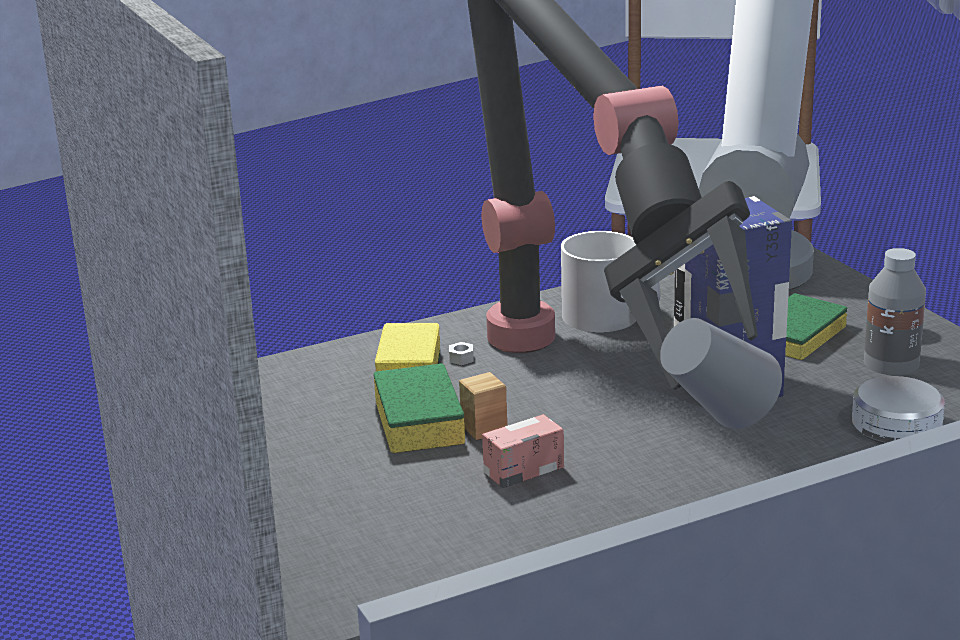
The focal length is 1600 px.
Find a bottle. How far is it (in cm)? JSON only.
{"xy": [895, 316], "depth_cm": 161.9}
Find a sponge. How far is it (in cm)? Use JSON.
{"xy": [419, 408], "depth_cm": 154.7}
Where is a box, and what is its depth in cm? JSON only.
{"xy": [523, 450], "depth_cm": 146.9}
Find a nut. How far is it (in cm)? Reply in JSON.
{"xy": [461, 353], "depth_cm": 169.8}
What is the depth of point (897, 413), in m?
1.50
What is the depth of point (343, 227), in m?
4.45
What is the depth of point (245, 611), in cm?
125.4
